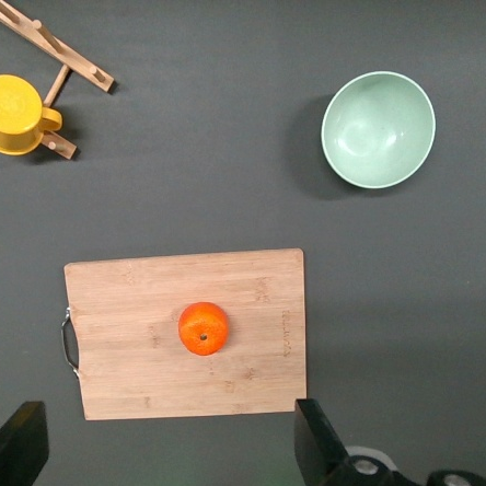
grip width for the orange: 7 centimetres
the orange depth (from camera): 55 centimetres
